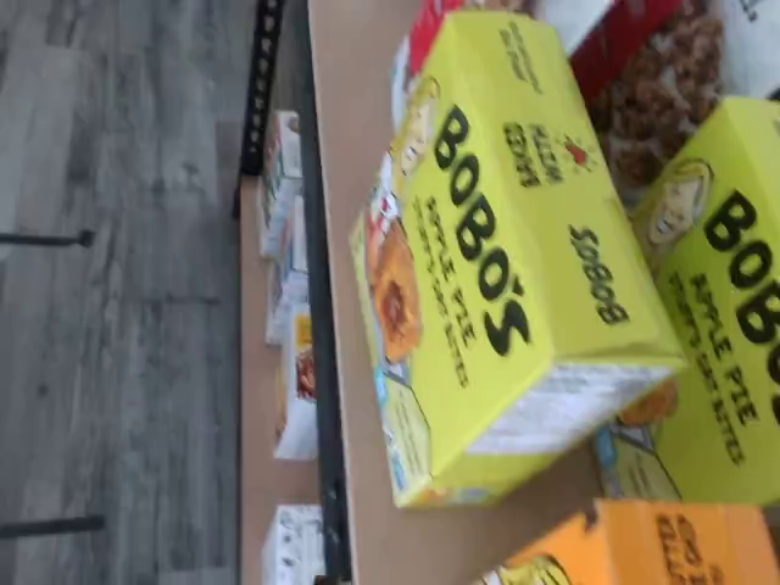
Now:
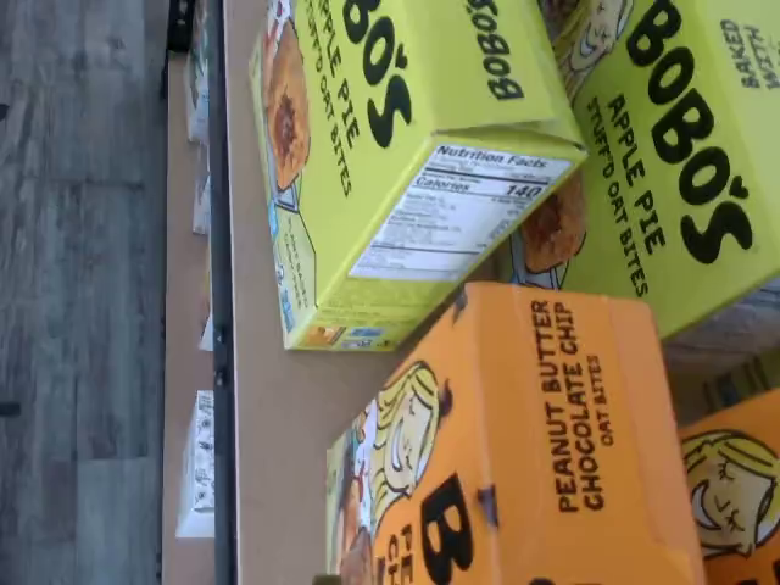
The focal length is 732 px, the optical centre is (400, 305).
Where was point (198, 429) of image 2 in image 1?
[279, 544]
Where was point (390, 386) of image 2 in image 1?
[514, 568]
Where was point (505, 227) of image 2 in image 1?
[609, 413]
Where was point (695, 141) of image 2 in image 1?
[778, 327]
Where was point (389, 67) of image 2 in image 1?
[505, 290]
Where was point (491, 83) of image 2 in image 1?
[600, 309]
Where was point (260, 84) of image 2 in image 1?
[364, 260]
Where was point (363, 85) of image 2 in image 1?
[479, 298]
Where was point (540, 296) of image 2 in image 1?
[663, 510]
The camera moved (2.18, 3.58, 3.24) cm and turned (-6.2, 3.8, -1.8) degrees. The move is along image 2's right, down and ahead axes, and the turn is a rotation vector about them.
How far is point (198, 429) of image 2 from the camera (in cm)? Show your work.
Same point in image 1: (279, 544)
Lens distortion: small
With the camera's turn undone = (279, 544) rotated by (6.2, -3.8, 1.8) degrees = (227, 457)
Shift in x = 227 − 198 = 29 px
Pixels from centre = 227 − 400 = -173 px
Depth = (focal length × move right − pixels from centre × move ahead) / shift = (732 × 2.18 − (-173) × 3.24) / 29 = (1595.76 − (-560.52)) / 29 = 2156.28 / 29 = 74.4 cm
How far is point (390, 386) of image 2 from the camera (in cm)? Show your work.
Same point in image 1: (514, 568)
Lens distortion: small
With the camera's turn undone = (514, 568) rotated by (6.2, -3.8, 1.8) degrees = (455, 482)
Shift in y = 482 − 386 = 96 px
Pixels from centre = 482 − 305 = 177 px
Depth = (focal length × move down − pixels from centre × move ahead) / shift = (732 × 3.58 − 177 × 3.24) / 96 = (2620.56 − 573.48) / 96 = 2047.08 / 96 = 21.3 cm
